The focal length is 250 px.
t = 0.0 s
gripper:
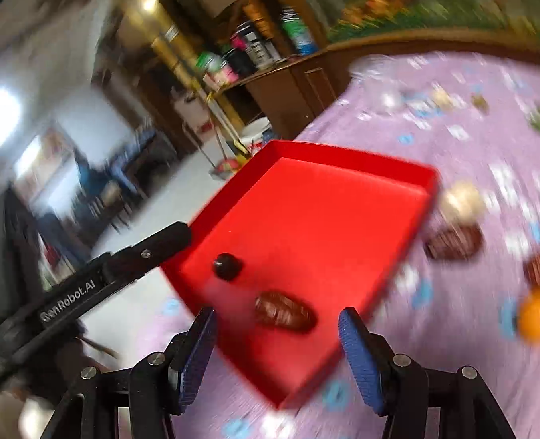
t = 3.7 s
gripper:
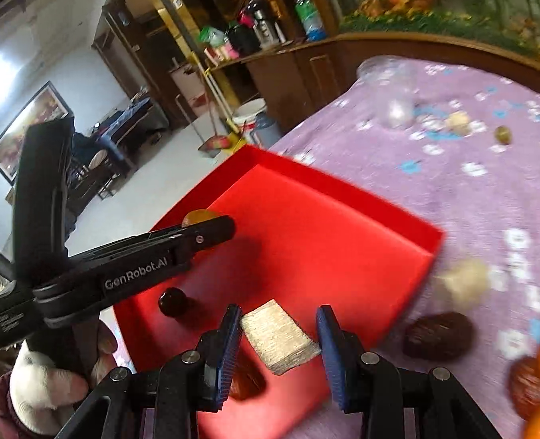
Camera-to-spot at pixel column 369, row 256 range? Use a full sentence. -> The spot at pixel column 369, row 256 lies at roughly 17.8 centimeters from the camera.
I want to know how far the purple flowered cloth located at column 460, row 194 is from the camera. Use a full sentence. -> The purple flowered cloth located at column 460, row 194 appears at a camera distance of 18.1 centimeters.
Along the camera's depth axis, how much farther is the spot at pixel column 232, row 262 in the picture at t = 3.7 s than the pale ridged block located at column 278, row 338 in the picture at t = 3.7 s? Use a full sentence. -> The spot at pixel column 232, row 262 in the picture at t = 3.7 s is more remote from the camera than the pale ridged block located at column 278, row 338 in the picture at t = 3.7 s by 12.3 centimeters.
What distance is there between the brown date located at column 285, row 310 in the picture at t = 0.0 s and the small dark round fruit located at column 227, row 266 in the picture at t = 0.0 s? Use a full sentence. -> The actual distance between the brown date located at column 285, row 310 in the picture at t = 0.0 s and the small dark round fruit located at column 227, row 266 in the picture at t = 0.0 s is close to 8.9 centimeters.
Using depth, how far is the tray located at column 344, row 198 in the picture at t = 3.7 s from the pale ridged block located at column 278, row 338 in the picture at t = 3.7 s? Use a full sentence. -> A straight line from the tray located at column 344, row 198 in the picture at t = 3.7 s to the pale ridged block located at column 278, row 338 in the picture at t = 3.7 s would be 14.4 centimeters long.
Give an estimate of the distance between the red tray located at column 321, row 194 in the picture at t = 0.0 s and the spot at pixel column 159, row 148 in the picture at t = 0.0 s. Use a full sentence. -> The distance of the red tray located at column 321, row 194 in the picture at t = 0.0 s from the spot at pixel column 159, row 148 in the picture at t = 0.0 s is about 398.1 centimeters.
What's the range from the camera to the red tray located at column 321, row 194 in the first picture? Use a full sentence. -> In camera coordinates, the red tray located at column 321, row 194 in the first picture has a depth of 26.9 centimeters.
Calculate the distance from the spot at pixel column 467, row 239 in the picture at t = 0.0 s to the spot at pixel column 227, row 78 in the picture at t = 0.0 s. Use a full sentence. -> Between the spot at pixel column 467, row 239 in the picture at t = 0.0 s and the spot at pixel column 227, row 78 in the picture at t = 0.0 s, the distance is 188.5 centimeters.
